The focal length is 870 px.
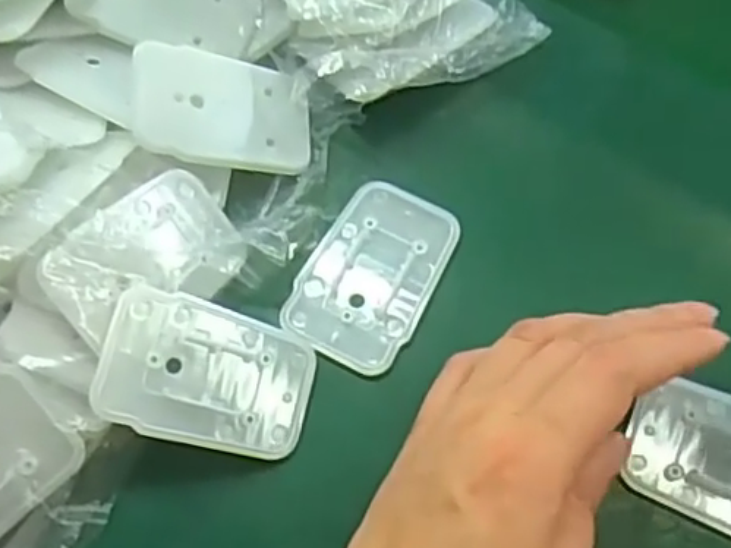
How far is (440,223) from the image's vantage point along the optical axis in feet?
1.050

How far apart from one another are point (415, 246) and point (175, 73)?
0.105 metres

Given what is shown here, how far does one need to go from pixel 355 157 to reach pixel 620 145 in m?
0.106

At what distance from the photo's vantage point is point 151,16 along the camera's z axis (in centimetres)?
33.3

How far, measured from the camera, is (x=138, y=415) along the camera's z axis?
0.272 meters

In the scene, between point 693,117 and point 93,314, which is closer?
point 93,314

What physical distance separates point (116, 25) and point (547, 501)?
0.765ft

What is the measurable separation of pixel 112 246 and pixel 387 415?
108mm

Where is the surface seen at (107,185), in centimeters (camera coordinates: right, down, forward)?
(-8.7, -3.0, 29.5)

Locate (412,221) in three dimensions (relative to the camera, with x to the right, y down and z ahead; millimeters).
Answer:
(17, -19, 321)

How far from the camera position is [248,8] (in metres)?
0.341

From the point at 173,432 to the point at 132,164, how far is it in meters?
0.093

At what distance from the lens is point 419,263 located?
1.038ft

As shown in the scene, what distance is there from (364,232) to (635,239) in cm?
10.6

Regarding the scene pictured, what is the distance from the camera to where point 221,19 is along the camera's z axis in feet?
1.112

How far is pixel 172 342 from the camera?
0.918ft

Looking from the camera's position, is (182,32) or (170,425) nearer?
(170,425)

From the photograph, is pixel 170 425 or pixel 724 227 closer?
pixel 170 425

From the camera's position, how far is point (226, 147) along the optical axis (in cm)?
31.2

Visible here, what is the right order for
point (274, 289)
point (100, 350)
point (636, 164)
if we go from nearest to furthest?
point (100, 350) < point (274, 289) < point (636, 164)

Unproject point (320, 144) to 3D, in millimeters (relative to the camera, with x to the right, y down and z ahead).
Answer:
(-17, -50, 334)

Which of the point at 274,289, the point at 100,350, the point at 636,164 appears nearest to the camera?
the point at 100,350

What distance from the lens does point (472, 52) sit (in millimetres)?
328
